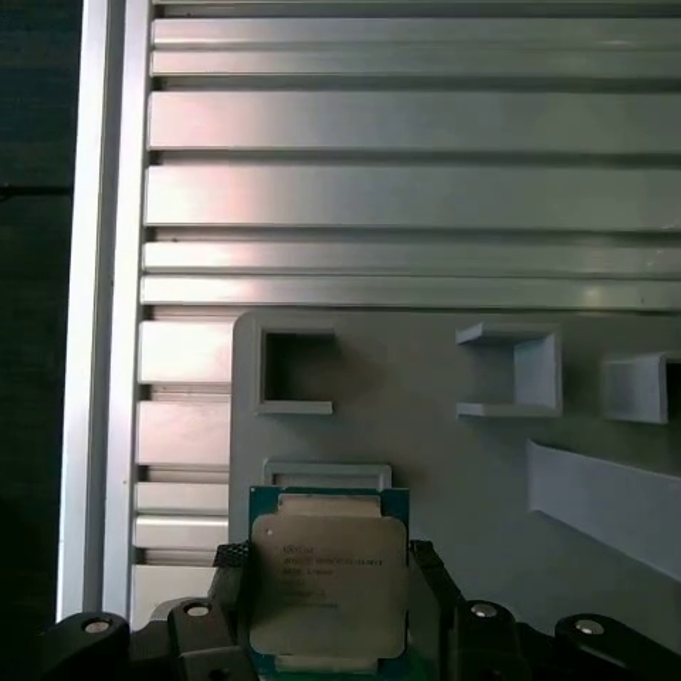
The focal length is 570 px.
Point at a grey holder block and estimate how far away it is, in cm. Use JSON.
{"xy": [531, 390], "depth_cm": 24.8}
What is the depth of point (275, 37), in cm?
29.1
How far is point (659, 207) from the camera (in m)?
0.277
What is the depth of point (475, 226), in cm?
28.0
